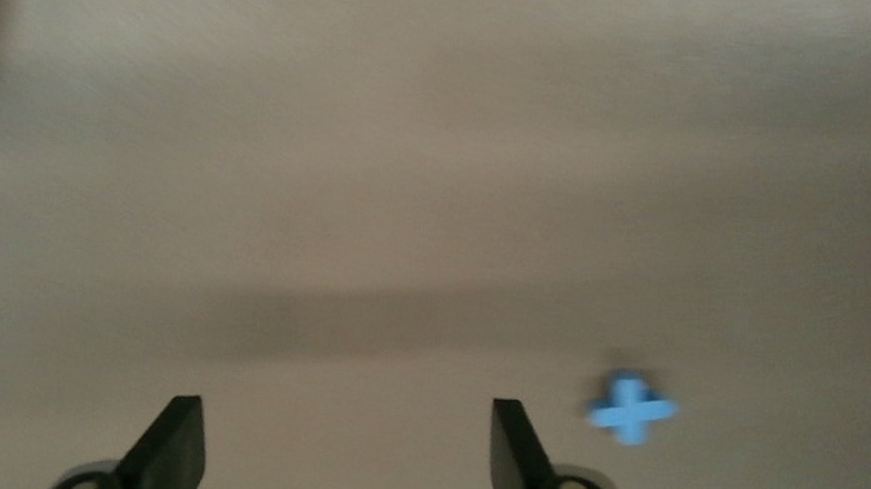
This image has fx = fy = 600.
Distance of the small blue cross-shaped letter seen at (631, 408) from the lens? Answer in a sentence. The scene depth at the small blue cross-shaped letter seen at (631, 408) is 9.1 inches.
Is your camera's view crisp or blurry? The view is rather blurry, with soft edges and little fine detail.
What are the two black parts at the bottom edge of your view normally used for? Gripping and holding objects
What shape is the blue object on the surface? It is shaped like a cross or plus sign, with four short arms.
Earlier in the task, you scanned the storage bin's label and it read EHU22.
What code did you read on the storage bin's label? EHU22
